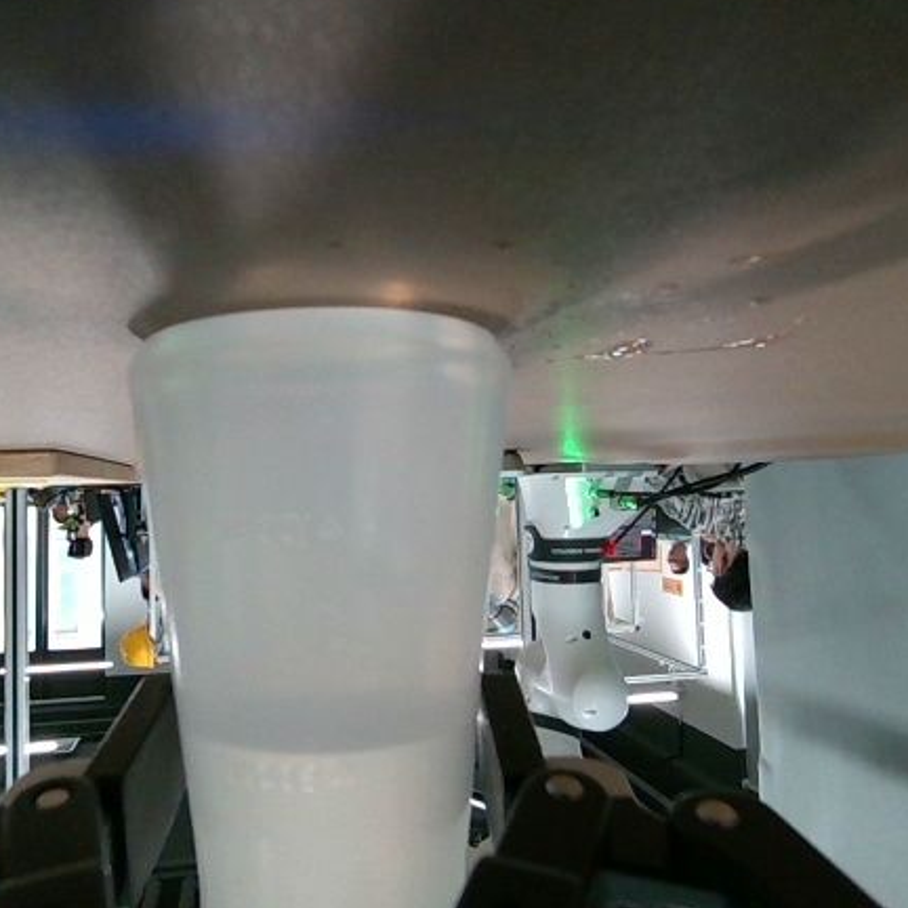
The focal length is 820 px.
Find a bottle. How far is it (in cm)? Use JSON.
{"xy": [320, 534], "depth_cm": 12.0}
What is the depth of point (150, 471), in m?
0.132
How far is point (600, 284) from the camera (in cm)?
12.3
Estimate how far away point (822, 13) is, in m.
0.054
